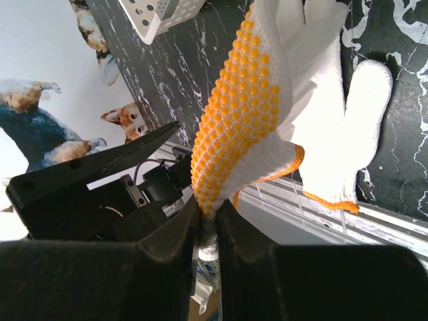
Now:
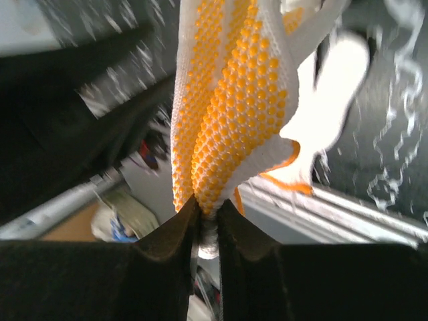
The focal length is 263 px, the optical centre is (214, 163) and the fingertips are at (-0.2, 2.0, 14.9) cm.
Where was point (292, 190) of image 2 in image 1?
[339, 209]
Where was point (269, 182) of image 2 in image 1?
[316, 202]
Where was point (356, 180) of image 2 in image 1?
[404, 196]
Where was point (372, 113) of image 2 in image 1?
[405, 126]
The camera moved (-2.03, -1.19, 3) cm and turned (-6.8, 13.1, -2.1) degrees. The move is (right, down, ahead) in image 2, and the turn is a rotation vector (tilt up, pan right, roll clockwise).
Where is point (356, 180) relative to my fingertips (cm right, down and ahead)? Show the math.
In image 1: (404, 196)
Lens distortion: small
Corrected for the turn = (404, 196) rotated by (6.8, -13.1, 2.1) degrees = (323, 167)
Shift in x = 323 − 356 = -33 px
Pixels from centre = 323 − 214 = 109 px
Depth = (focal length × move right − pixels from centre × move ahead) ÷ shift = (263 × (-2.03) − 109 × 3) ÷ (-33) = (-533.89 − 327) ÷ (-33) = -860.89 ÷ (-33) = 26.1 cm
Right of the camera = (x − centre x) × depth ÷ focal length = (356 − 214) × 26.1 ÷ 263 = 14.1 cm
Down from the camera = (y − centre y) × depth ÷ focal length = (180 − 163) × 26.1 ÷ 263 = 1.7 cm
Offset = (right, down, depth) − fingertips = (14.1, 1.7, 26.1) − (-0.2, 2.0, 14.9) = (14.3, -0.3, 11.2) cm
Between the fingers? no
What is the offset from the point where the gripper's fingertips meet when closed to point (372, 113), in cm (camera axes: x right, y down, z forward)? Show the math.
In image 1: (405, 126)
Lens distortion: small
Corrected for the turn = (405, 126) rotated by (6.8, -13.1, 2.1) degrees = (329, 105)
Shift in x = 329 − 372 = -43 px
Pixels from centre = 329 − 214 = 115 px
Depth = (focal length × move right − pixels from centre × move ahead) ÷ shift = (263 × (-2.03) − 115 × 3) ÷ (-43) = (-533.89 − 345) ÷ (-43) = -878.89 ÷ (-43) = 20.4 cm
Right of the camera = (x − centre x) × depth ÷ focal length = (372 − 214) × 20.4 ÷ 263 = 12.3 cm
Down from the camera = (y − centre y) × depth ÷ focal length = (113 − 163) × 20.4 ÷ 263 = -3.9 cm
Offset = (right, down, depth) − fingertips = (12.3, -3.9, 20.4) − (-0.2, 2.0, 14.9) = (12.5, -5.9, 5.5) cm
Between the fingers? no
